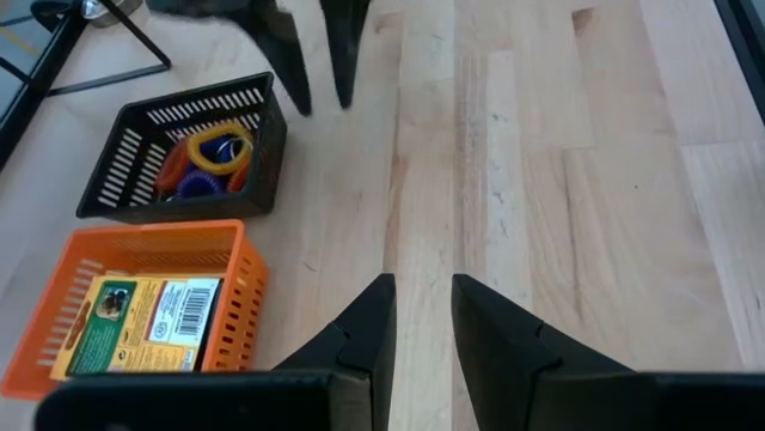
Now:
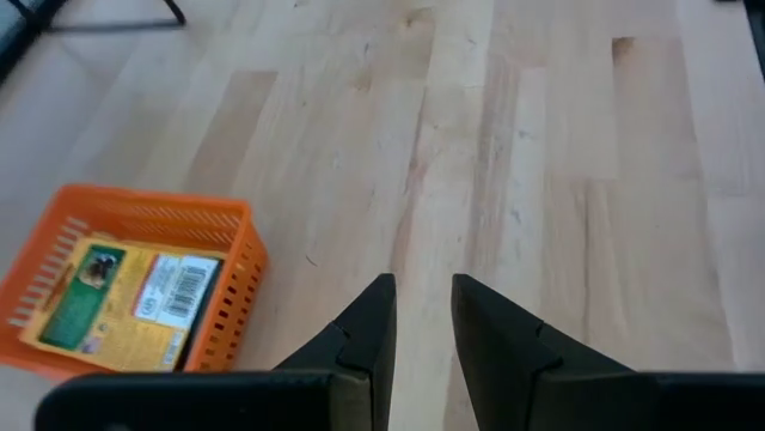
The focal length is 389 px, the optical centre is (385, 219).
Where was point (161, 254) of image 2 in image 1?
[168, 280]
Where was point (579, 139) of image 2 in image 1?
[550, 113]
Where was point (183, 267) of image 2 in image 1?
[188, 289]
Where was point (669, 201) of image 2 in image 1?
[646, 159]
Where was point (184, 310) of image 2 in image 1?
[193, 328]
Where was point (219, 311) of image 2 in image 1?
[225, 325]
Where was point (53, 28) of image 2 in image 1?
[53, 90]
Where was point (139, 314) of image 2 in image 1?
[152, 338]
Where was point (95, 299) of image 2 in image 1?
[112, 331]
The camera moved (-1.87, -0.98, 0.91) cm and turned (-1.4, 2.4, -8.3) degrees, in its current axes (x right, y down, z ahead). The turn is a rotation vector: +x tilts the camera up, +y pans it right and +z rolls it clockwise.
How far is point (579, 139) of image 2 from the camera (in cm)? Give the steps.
Same point in image 1: (550, 113)
Lens distortion: small
With the camera's turn undone = (550, 113) rotated by (1.4, -2.4, 8.3) degrees = (546, 128)
Shift in x = 546 - 579 = -33 px
Pixels from centre = 546 - 385 = 161 px
Depth = (focal length * move right - pixels from centre * move ahead) / shift = (389 * (-1.87) - 161 * 0.91) / (-33) = (-727.43 - 146.51) / (-33) = -873.94 / (-33) = 26.5 cm
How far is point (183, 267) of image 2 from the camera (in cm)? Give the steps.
Same point in image 1: (188, 289)
Lens distortion: small
With the camera's turn undone = (188, 289) rotated by (1.4, -2.4, 8.3) degrees = (160, 250)
Shift in x = 160 - 183 = -23 px
Pixels from centre = 160 - 385 = -225 px
Depth = (focal length * move right - pixels from centre * move ahead) / shift = (389 * (-1.87) - (-225) * 0.91) / (-23) = (-727.43 - (-204.75)) / (-23) = -522.68 / (-23) = 22.7 cm
